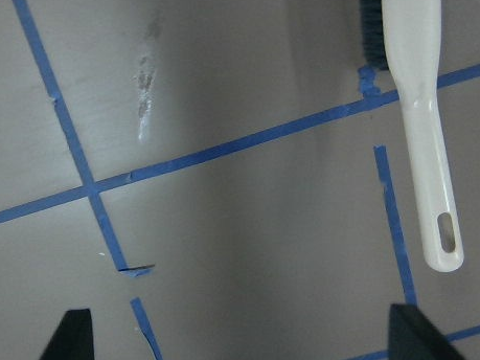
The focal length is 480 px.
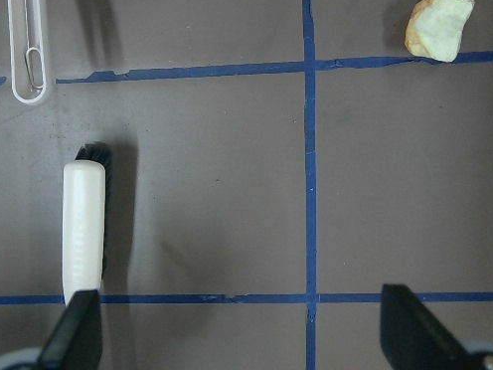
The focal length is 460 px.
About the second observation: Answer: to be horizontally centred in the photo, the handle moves right.
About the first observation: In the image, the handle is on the right.
